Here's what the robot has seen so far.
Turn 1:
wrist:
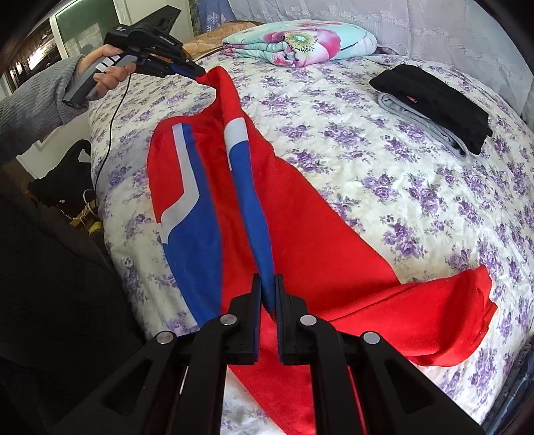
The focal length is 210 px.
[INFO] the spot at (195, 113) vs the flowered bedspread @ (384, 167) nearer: The flowered bedspread @ (384, 167)
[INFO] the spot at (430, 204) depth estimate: 221 mm
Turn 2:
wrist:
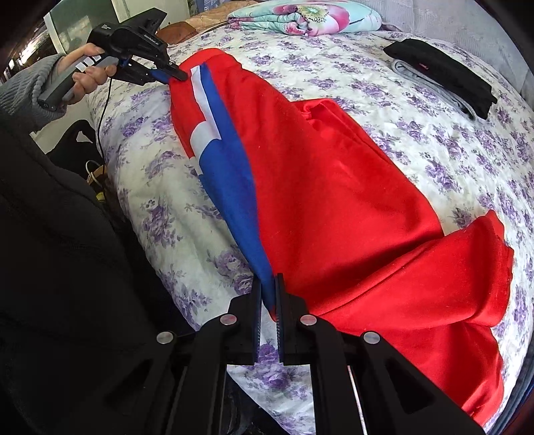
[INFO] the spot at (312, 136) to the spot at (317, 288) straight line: 122 mm
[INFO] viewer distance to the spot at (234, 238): 141 mm
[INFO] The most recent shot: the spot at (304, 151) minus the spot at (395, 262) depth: 35 mm
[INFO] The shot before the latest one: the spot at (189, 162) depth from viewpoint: 273 mm
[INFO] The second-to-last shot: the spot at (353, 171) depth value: 252 mm
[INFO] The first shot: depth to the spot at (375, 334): 65 mm
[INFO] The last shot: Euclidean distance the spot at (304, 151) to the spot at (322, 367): 145 mm
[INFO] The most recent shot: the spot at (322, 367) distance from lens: 51 mm
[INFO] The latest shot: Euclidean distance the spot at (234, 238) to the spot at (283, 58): 403 mm
